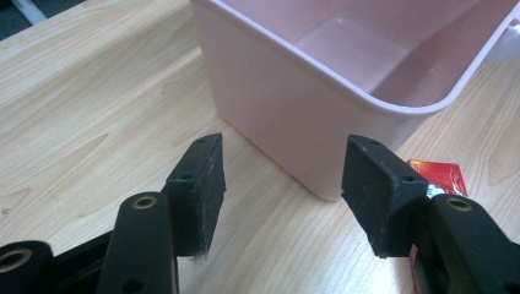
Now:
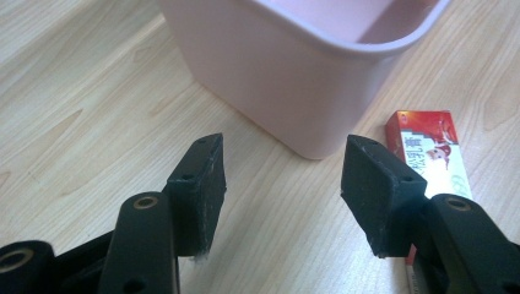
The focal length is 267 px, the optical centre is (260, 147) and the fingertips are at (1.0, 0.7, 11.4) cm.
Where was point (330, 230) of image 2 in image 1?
[343, 272]
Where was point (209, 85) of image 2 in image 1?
[231, 120]
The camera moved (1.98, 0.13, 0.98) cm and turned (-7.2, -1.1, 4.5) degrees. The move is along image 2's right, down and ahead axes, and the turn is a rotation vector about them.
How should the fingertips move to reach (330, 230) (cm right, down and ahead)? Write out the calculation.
In image 1: (343, 272)
Lens distortion: small
Without the rotation = (343, 272) rotated by (7.2, 1.1, -4.5) degrees = (353, 227)
Shift in x = 353 - 330 = 23 px
Pixels from centre = 353 - 260 = 93 px
Depth = (focal length × move right - pixels from centre × move ahead) / shift = (267 × 1.98 - 93 × 0.98) / 23 = (528.66 - 91.14) / 23 = 437.52 / 23 = 19.0 cm
Right of the camera = (x - centre x) × depth / focal length = (330 - 260) × 19.0 / 267 = 5.0 cm
Down from the camera = (y - centre y) × depth / focal length = (230 - 147) × 19.0 / 267 = 5.9 cm
From the fingertips = (right, down, depth) - fingertips = (5.0, 5.9, 19.0) - (1.0, 0.7, 11.4) = (4.0, 5.2, 7.6) cm
If I closed now, would that point be between the fingertips? no
